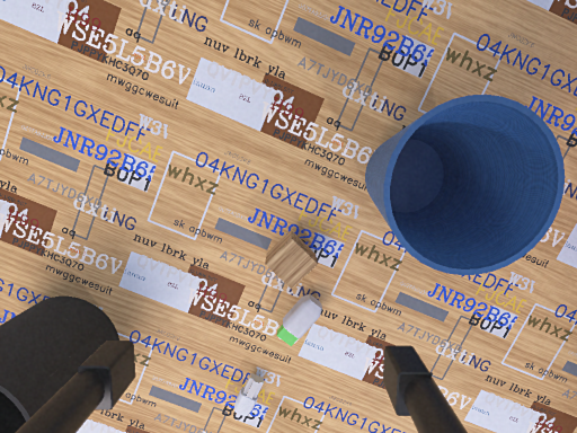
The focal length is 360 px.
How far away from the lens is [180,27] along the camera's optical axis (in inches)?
9.68

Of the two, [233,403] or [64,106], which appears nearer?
[64,106]

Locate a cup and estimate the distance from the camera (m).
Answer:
[469, 184], 0.231 m

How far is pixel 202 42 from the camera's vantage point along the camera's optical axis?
0.248m

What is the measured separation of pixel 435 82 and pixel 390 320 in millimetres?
182

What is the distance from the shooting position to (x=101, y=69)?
25.0cm

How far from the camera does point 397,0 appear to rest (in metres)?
0.244

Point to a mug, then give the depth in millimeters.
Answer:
(45,353), 218 millimeters

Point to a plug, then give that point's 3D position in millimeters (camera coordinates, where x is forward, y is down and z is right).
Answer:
(300,319), at (264, 77, 9)

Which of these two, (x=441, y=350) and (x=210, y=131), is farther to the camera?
(x=441, y=350)

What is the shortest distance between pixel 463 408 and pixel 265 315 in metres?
0.185

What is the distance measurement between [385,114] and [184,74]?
0.146 meters

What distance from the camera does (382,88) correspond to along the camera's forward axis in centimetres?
25.3

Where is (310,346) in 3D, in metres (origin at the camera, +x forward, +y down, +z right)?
(0.288, 0.105, 0.018)

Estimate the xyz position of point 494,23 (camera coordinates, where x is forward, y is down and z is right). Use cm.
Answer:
(24.6, -13.4, 14.2)

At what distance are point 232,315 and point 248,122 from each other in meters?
0.149

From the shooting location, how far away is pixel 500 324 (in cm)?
28.5

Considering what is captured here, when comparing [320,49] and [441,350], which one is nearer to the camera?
[320,49]

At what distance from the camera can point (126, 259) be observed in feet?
0.900

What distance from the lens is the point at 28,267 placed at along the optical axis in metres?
0.275

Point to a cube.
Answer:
[291, 259]
